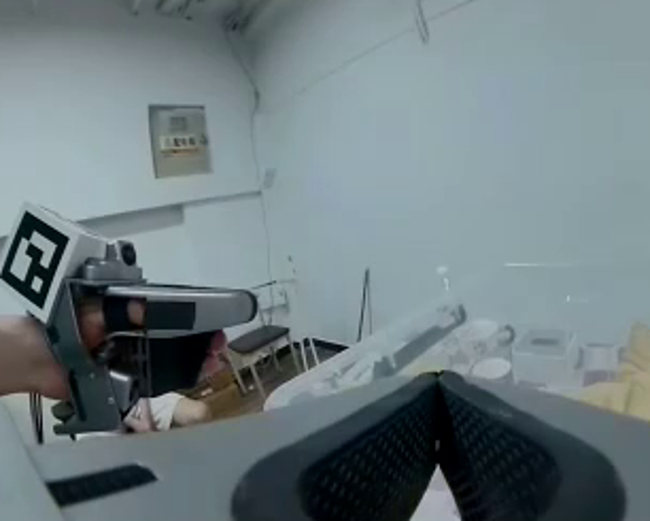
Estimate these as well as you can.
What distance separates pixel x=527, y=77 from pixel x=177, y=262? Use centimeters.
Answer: 261.6 cm
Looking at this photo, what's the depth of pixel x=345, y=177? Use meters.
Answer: 2.132 m
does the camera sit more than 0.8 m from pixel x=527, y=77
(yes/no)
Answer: Yes
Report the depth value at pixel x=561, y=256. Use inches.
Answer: 47.1 in
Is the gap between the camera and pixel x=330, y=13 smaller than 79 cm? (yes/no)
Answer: No
